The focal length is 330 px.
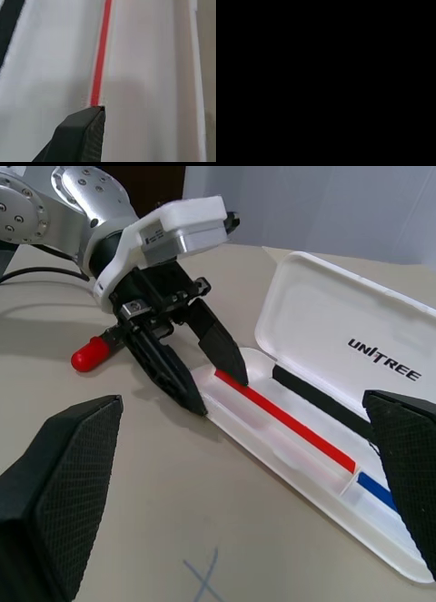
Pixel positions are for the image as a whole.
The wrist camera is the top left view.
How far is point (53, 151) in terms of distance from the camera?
0.238ft

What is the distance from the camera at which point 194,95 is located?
0.13 meters

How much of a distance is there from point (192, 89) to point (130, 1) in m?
0.07

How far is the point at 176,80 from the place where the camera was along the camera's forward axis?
145 millimetres

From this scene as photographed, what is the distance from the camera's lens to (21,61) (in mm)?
167

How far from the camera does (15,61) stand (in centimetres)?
16.8

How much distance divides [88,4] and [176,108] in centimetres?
8.3

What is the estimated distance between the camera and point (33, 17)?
18.6 centimetres

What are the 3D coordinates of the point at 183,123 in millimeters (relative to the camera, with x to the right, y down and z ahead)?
(31, 18, 131)

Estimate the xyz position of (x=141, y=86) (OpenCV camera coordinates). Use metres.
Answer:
(0.016, 0.002, 0.148)

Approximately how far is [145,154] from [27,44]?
0.09 meters

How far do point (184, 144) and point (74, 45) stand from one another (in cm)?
7.7

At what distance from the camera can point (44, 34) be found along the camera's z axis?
17.7cm

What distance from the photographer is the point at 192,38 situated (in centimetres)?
13.8

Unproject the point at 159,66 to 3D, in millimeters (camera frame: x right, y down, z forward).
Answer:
(25, -6, 152)

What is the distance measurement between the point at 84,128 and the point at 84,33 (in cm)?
10.1

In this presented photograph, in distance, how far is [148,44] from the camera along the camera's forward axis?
16.1 cm
